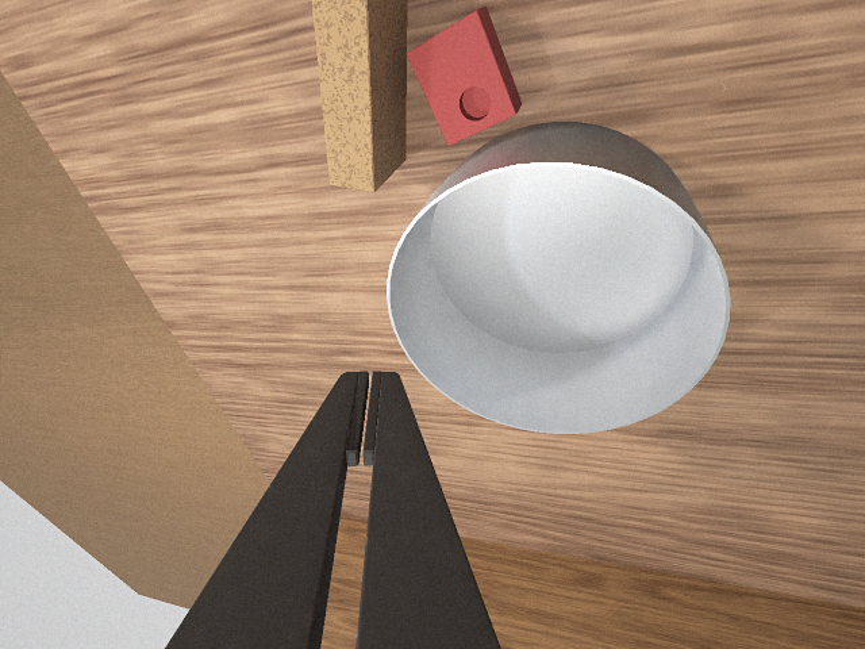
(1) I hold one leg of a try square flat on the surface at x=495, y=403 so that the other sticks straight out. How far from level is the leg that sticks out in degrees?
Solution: ~1°
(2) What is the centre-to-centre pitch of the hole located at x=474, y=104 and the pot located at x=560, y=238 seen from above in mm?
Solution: ~137 mm
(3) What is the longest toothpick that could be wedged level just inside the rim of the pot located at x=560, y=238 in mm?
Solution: ~216 mm
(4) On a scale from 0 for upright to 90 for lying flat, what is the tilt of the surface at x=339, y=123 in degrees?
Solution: ~90°
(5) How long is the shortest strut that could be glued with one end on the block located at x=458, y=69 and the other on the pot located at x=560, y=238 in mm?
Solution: ~11 mm
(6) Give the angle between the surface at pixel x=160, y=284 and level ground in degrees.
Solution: ~0°
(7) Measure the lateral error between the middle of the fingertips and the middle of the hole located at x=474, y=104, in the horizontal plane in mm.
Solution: ~26 mm
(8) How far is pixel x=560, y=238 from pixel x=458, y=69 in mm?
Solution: ~149 mm
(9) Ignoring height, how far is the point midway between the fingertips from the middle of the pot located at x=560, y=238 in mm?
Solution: ~117 mm
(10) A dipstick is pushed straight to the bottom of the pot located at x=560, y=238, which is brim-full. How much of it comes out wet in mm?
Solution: ~94 mm
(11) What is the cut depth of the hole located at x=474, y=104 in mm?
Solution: ~9 mm
